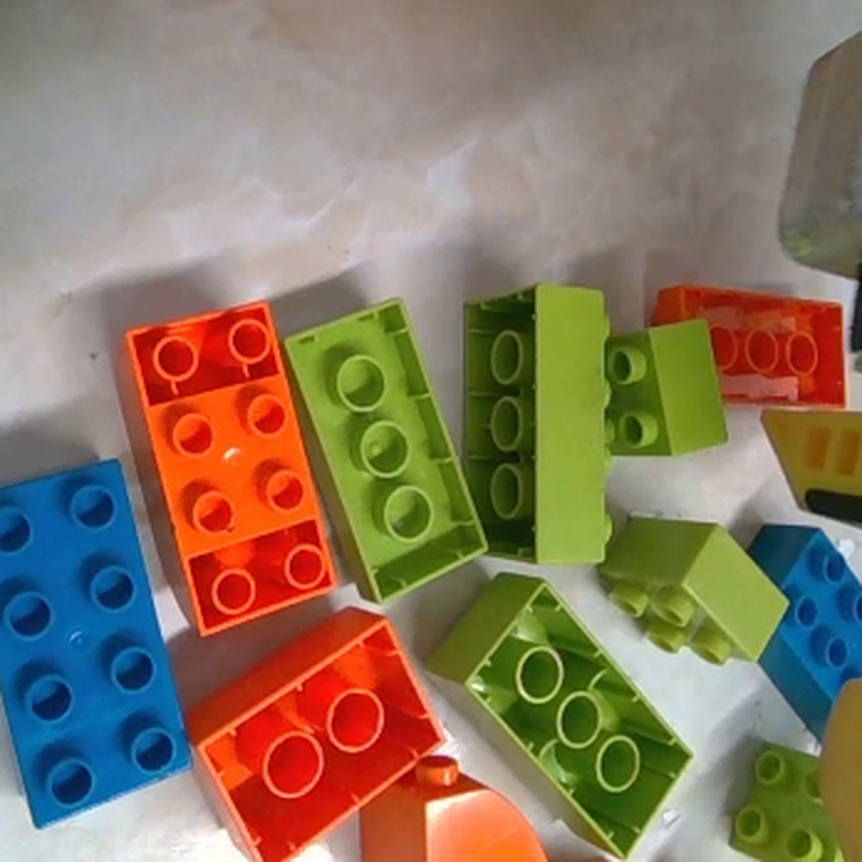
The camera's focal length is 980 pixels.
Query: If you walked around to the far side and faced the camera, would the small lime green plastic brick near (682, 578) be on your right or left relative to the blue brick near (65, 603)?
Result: left
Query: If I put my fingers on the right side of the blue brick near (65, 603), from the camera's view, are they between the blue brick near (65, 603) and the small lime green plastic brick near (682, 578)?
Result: yes
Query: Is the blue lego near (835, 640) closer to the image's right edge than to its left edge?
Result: yes
